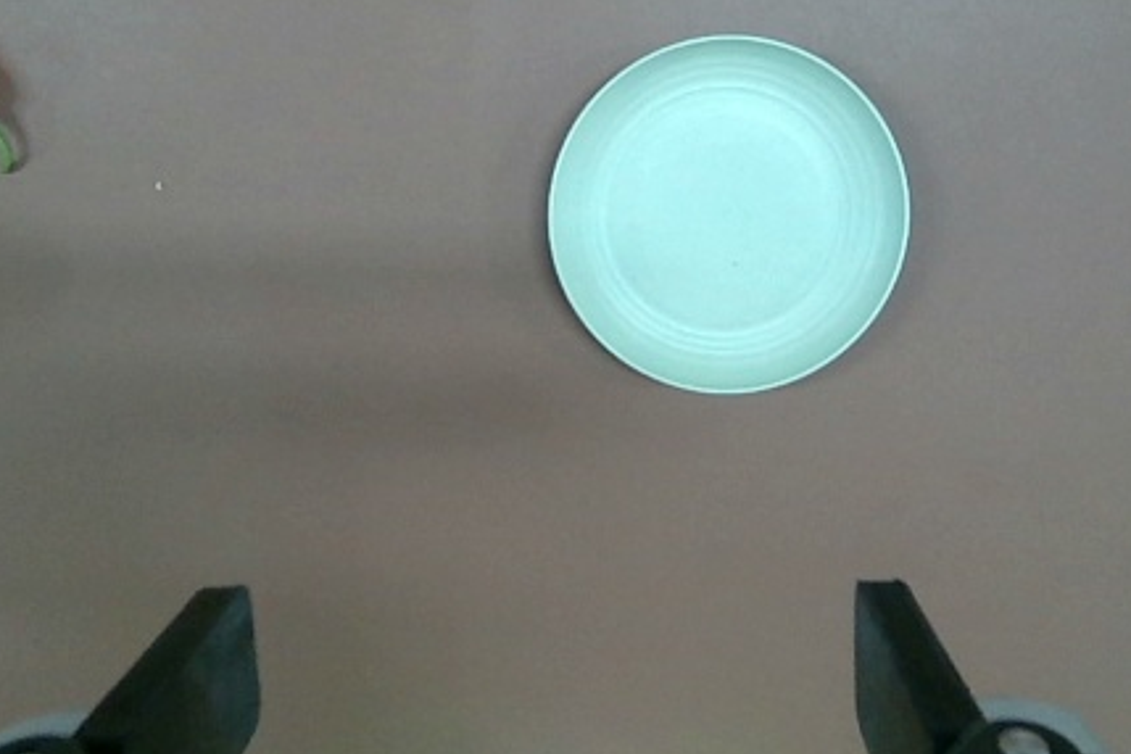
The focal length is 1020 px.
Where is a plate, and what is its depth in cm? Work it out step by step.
Position in the image: (731, 193)
Opposite edges: (549, 213), (908, 213)
Size in pixels = 908 - 549 = 359 px
Real size ≈ 22.4 cm
Distance from the camera = focal length · real size / size in pixels = 1020 · 22.4 / 359 = 63.6 cm
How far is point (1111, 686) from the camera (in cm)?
69.7
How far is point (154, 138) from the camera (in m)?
0.659
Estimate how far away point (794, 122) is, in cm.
64.5
